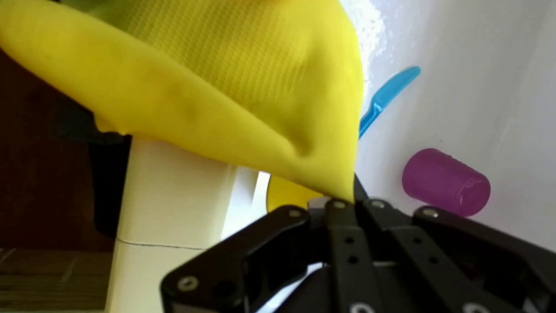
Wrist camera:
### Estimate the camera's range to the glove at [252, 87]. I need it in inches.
5.8 inches

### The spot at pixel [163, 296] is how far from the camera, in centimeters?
8.0 centimeters

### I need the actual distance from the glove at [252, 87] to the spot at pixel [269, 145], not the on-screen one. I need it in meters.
0.030 meters

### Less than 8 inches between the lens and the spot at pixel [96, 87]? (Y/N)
Y

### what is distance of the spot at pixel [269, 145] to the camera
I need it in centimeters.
13.9 centimeters

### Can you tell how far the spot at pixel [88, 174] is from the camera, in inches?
39.3 inches

